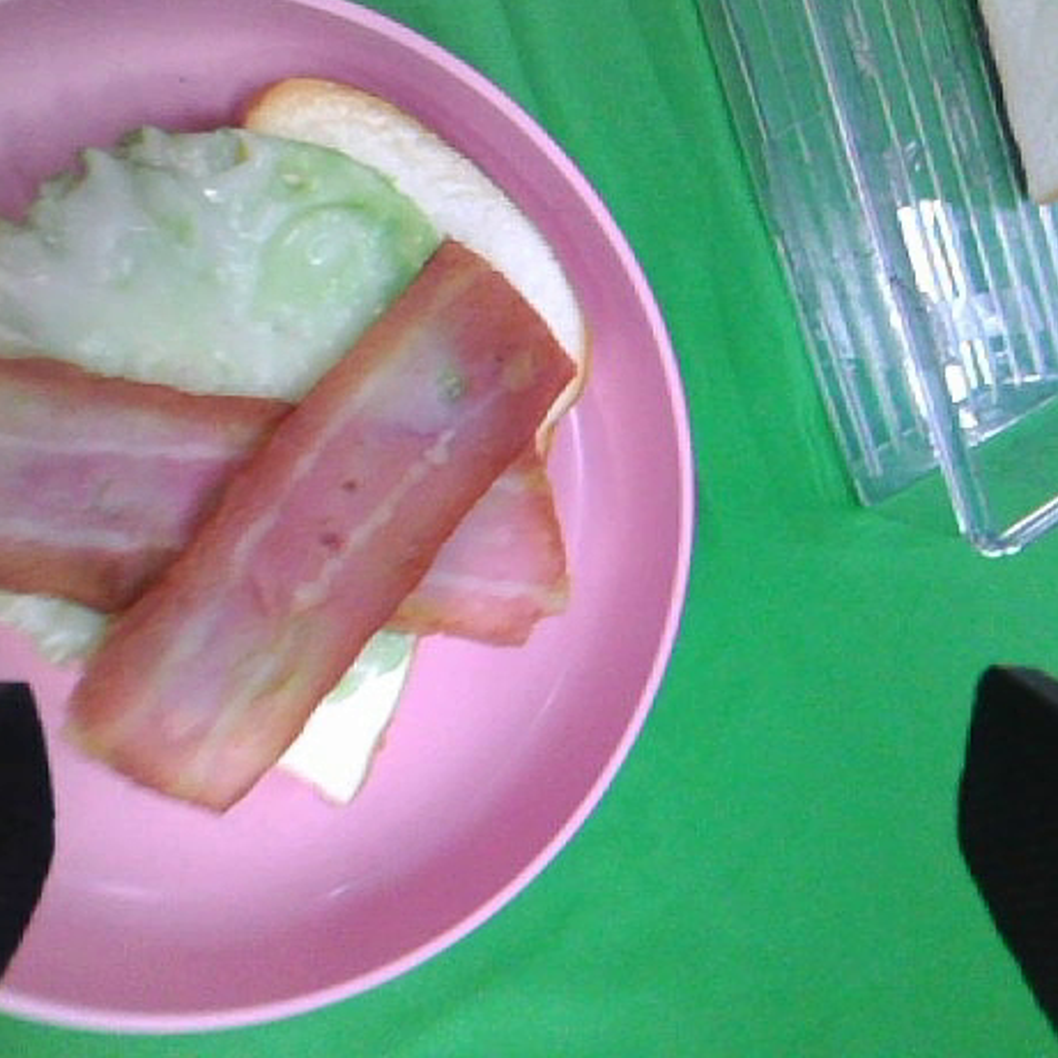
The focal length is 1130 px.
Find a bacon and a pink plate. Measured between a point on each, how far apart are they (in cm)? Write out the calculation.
Bacon: at (205, 677), depth ~ 22.0 cm
Pink plate: at (180, 918), depth ~ 24.0 cm
Offset across the image ~ 5.5 cm
Depth offset = 24.0 - 22.0 = 2.0 cm
Total distance = sqrt(offset across the image**2 + depth offset**2) = sqrt(5.5**2 + 2.0**2) = 5.9 cm
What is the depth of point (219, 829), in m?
0.25
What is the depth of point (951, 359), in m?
0.35
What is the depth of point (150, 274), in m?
0.22
